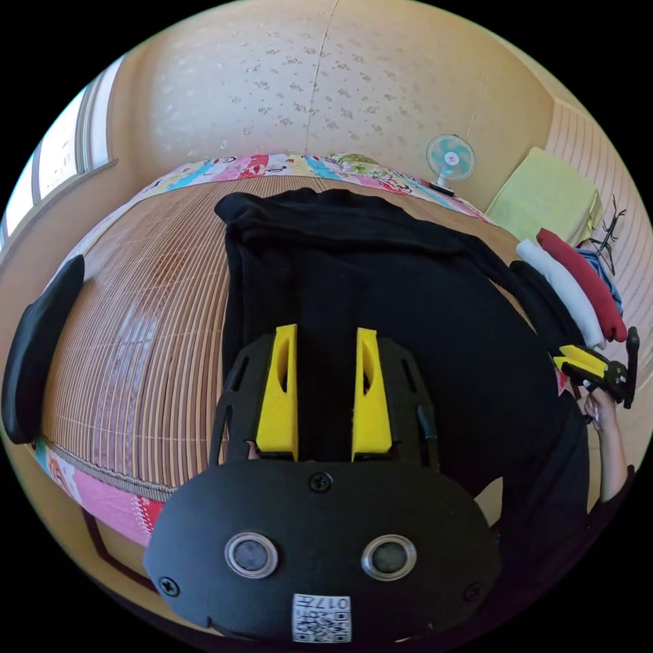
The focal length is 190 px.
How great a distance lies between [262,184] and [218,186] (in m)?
0.16

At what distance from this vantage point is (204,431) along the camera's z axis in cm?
11.3

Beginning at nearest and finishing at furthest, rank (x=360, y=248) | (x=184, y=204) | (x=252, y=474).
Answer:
1. (x=252, y=474)
2. (x=360, y=248)
3. (x=184, y=204)

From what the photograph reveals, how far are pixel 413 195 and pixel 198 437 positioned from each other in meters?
1.06

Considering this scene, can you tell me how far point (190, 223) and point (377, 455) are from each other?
47.0 cm

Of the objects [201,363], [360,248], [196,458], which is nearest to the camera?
[196,458]

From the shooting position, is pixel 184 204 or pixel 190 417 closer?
pixel 190 417

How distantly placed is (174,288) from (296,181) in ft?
1.84

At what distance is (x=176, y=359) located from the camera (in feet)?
0.47

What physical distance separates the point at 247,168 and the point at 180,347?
3.120 feet

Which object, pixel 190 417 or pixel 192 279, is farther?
pixel 192 279

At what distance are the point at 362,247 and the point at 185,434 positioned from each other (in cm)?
30.4

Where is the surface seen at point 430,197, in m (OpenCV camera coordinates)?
(0.557, -0.732, 0.802)

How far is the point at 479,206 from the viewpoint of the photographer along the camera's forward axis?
4.656 ft

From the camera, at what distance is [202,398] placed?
0.13 metres

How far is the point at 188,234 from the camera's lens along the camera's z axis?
0.885 feet

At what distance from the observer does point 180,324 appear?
16.5 centimetres

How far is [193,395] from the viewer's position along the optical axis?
0.13m

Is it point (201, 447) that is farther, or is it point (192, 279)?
point (192, 279)

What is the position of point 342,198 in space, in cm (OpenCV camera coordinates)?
(3.2, -30.6, 37.6)

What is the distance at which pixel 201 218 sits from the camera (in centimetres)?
31.2

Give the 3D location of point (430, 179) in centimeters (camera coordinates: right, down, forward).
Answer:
(88.7, -131.9, 120.4)

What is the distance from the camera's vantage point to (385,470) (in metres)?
0.05
